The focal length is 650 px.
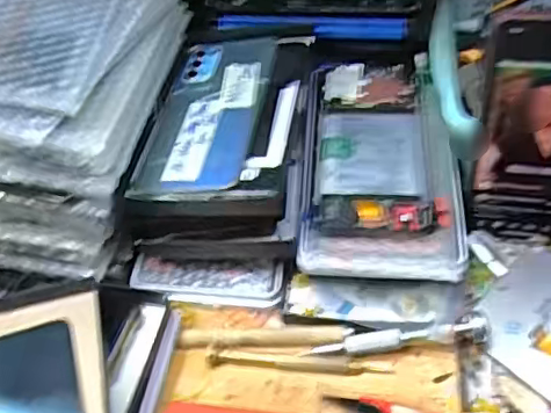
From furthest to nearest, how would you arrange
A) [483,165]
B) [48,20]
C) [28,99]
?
[483,165] → [48,20] → [28,99]

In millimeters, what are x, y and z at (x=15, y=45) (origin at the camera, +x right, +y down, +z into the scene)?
(-146, -90, 360)

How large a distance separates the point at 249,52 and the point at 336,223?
0.149 metres

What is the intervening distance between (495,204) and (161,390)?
0.243 m

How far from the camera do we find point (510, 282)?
0.403 meters

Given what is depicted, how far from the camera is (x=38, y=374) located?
0.348 m

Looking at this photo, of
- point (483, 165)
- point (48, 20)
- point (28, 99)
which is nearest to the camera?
point (28, 99)

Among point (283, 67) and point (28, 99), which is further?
point (283, 67)

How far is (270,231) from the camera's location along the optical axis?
0.417m

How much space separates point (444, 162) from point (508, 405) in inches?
5.97

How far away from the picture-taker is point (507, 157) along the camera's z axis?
0.412 metres

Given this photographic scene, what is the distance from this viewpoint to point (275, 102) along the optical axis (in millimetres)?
427

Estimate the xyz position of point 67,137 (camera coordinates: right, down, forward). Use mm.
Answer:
(-113, -37, 349)

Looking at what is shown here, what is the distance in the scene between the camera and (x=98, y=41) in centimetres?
37.2

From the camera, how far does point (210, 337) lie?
1.310ft

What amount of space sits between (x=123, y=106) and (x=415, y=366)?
9.06 inches

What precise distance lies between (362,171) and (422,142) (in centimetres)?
4.8

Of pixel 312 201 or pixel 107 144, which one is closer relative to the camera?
pixel 107 144

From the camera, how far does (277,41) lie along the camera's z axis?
467mm

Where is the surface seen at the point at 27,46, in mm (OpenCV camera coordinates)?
(-139, -89, 360)

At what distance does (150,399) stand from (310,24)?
280 millimetres

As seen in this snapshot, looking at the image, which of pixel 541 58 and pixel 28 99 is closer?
pixel 28 99

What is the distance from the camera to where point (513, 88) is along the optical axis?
39.0 centimetres
